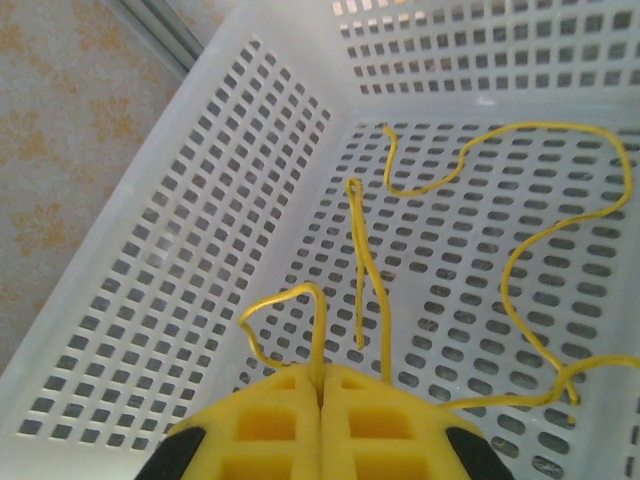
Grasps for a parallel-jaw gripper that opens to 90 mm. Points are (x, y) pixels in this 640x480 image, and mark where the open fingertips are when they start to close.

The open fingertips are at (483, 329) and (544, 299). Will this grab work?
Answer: Yes

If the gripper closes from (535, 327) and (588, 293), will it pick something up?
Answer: No

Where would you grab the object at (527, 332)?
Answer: [[495, 340], [548, 311]]

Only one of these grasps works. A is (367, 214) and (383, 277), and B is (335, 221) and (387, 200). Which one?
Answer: B

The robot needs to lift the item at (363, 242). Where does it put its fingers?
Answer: [[346, 244], [391, 224]]

